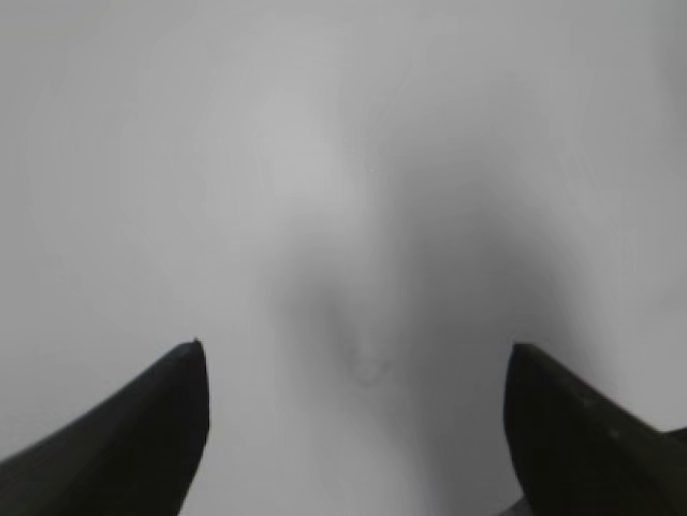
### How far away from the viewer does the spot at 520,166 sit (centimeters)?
24.0 cm

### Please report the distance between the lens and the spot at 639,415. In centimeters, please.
24.8 cm

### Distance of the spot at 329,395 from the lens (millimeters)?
262 mm

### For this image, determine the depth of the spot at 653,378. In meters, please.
0.246 m

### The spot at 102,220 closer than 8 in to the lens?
no

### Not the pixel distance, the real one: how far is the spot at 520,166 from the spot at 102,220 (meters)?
0.202 m

